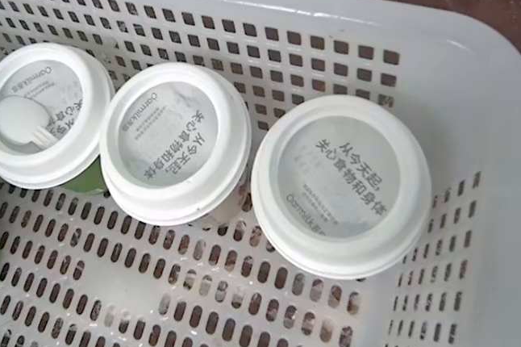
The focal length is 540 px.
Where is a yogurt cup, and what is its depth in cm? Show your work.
Location: (340, 171)
Edge pixels: (252, 187), (431, 187)
Size in the image = 431 − 252 = 179 px
True size ≈ 6.9 cm
Distance from the camera = focal length × true size ÷ size in the image = 540 × 6.9 ÷ 179 = 20.8 cm
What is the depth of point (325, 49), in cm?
23.7
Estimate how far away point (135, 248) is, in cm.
31.5
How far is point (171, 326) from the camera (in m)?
0.29
